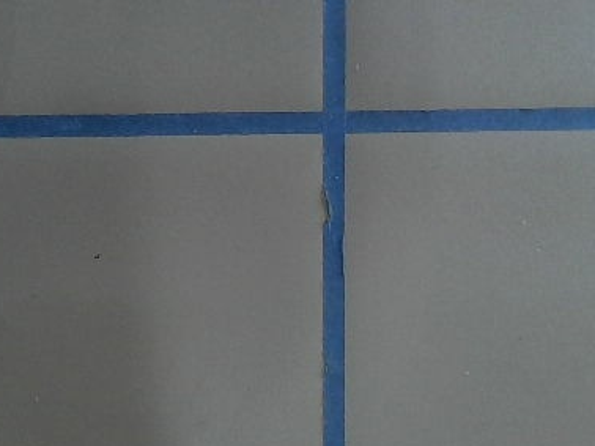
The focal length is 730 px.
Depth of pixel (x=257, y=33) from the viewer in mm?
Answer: 336 mm
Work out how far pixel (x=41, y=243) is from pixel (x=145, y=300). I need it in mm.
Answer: 55 mm
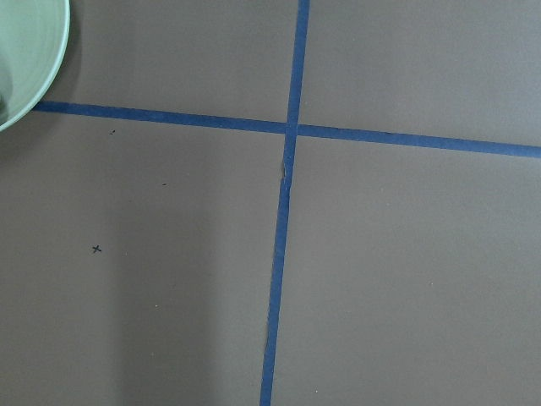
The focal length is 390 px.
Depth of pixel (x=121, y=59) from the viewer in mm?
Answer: 348 mm
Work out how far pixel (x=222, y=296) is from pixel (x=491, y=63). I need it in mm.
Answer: 325 mm
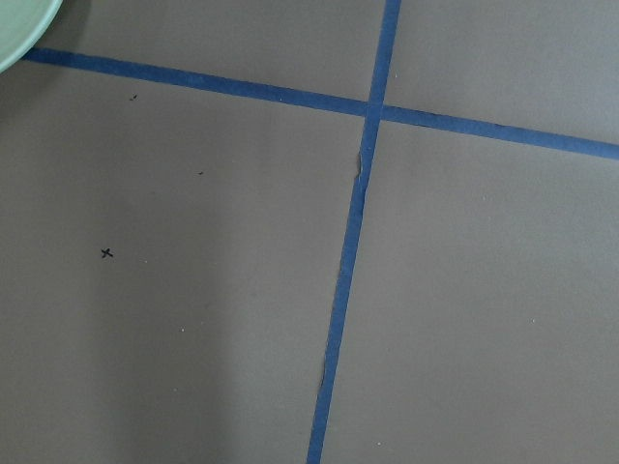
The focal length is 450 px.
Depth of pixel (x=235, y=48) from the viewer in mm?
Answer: 295 mm
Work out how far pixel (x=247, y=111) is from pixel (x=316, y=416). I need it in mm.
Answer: 224 mm
